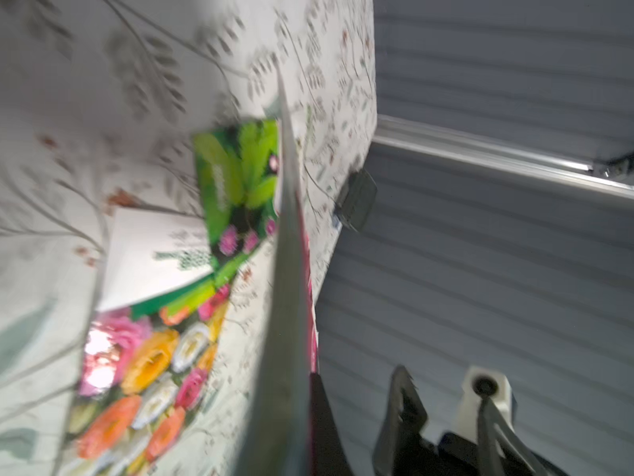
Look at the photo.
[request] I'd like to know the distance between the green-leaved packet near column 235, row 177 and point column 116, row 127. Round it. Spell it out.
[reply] eight centimetres
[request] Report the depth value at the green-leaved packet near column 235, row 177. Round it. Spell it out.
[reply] eighteen centimetres
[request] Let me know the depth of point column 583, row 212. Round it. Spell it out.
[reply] fifty-four centimetres
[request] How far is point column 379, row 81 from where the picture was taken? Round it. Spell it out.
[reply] fifty-two centimetres
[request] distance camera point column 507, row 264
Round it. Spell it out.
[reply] fifty-six centimetres
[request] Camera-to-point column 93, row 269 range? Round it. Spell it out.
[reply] eleven centimetres
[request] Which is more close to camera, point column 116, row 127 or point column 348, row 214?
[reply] point column 116, row 127
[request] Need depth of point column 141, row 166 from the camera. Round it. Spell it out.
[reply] eleven centimetres
